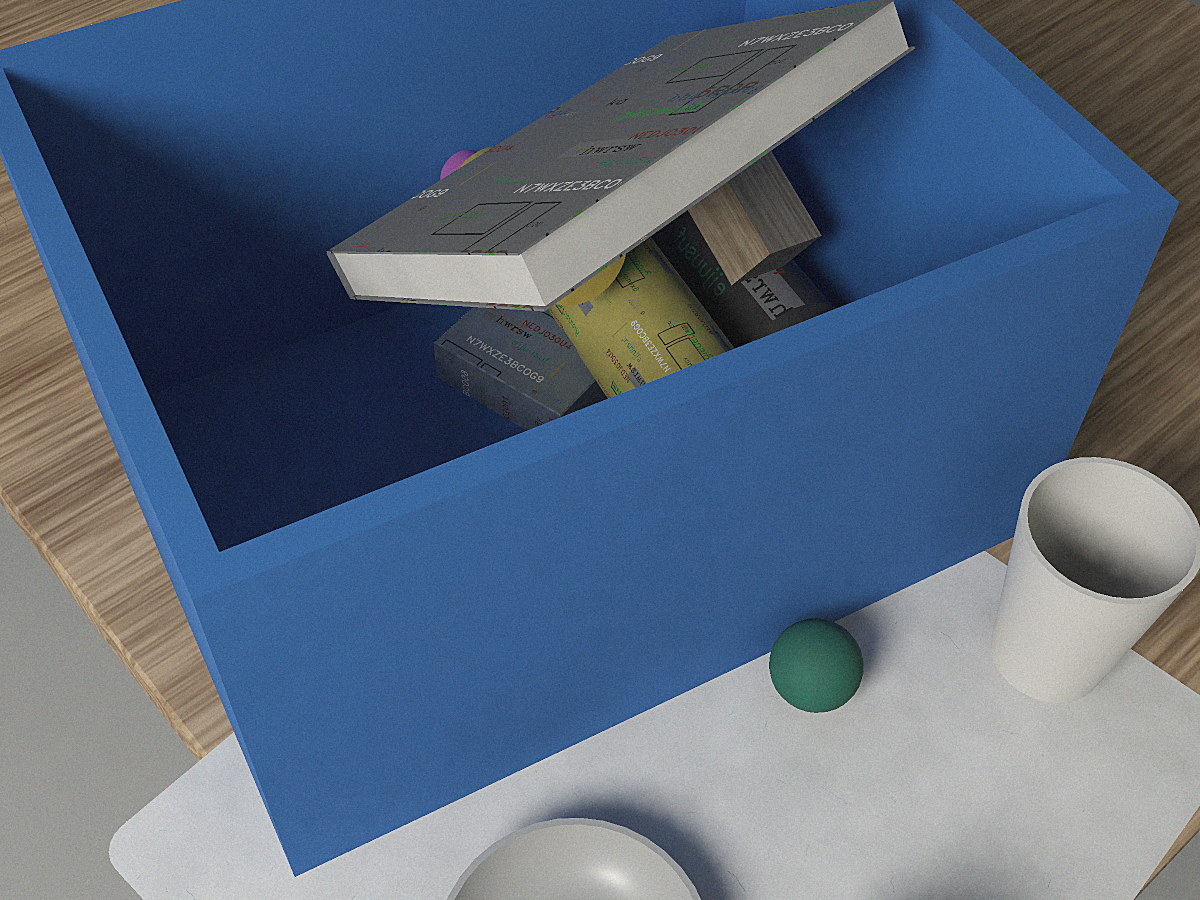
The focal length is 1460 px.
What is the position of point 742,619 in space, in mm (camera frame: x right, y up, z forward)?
(64, -76, 655)

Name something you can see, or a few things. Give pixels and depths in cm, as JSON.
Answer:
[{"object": "ball", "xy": [816, 665], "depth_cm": 64.7}]

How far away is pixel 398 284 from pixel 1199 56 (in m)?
0.656

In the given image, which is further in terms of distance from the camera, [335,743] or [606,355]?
[606,355]

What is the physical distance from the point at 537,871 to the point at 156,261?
1.143 feet

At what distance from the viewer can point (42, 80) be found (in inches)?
24.46

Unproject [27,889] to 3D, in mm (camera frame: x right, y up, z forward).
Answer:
(-535, -411, 1365)

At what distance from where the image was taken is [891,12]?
0.614 m

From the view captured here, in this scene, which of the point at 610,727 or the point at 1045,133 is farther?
the point at 610,727

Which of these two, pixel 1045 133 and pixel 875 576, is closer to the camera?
pixel 1045 133

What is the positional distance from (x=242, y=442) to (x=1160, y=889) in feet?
3.418

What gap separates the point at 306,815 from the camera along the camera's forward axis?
23.15 inches

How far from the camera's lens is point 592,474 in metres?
0.509

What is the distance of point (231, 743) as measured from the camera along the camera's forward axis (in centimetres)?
66.1

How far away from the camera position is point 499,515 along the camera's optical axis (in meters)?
0.499

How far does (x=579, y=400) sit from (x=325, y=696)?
26.7cm

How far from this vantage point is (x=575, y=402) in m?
0.750

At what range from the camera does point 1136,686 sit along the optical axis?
0.689 m
